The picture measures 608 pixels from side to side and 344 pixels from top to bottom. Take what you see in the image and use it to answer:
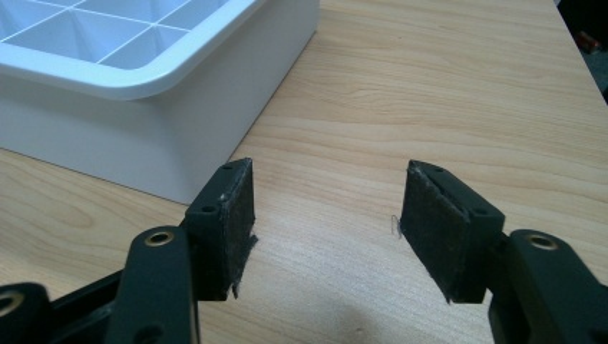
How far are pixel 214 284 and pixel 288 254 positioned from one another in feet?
0.25

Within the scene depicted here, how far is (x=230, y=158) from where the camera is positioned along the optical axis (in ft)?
0.62

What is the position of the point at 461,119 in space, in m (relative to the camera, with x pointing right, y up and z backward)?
(0.112, 0.037, -0.220)

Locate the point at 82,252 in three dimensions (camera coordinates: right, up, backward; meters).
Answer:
(-0.104, -0.038, -0.146)

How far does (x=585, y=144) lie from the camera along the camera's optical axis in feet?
0.68

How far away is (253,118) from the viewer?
0.20m

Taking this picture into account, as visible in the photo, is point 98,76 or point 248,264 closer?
point 98,76

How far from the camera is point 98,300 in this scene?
0.07m

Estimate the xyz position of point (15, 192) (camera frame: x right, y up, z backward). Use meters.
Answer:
(-0.155, -0.011, -0.167)

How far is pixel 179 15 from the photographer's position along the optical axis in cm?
19.6

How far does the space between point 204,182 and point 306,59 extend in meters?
0.15

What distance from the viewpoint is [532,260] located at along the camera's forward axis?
0.06m

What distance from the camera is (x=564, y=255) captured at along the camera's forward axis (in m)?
0.06

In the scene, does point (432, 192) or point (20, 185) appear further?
point (20, 185)

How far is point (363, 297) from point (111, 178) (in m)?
0.14

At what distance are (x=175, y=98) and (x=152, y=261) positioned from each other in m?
0.08

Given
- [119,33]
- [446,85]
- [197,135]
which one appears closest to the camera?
[197,135]

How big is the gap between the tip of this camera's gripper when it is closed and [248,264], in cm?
6.0

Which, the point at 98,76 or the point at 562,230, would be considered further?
the point at 562,230

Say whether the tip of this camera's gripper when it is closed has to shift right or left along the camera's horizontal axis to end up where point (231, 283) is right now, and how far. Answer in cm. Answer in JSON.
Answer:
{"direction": "left", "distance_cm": 2.7}

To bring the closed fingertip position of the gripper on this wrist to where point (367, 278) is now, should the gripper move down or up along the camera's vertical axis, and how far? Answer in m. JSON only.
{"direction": "down", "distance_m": 0.043}

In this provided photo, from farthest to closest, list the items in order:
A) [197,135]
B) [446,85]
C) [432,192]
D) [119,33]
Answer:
[446,85], [119,33], [197,135], [432,192]

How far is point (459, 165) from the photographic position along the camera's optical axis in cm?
19.1

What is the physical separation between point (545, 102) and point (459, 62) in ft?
0.24

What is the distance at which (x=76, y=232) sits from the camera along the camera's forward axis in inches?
6.01

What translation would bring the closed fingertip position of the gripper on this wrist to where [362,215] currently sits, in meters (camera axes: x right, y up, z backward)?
(0.022, -0.017, -0.053)

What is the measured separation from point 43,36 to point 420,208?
223 millimetres
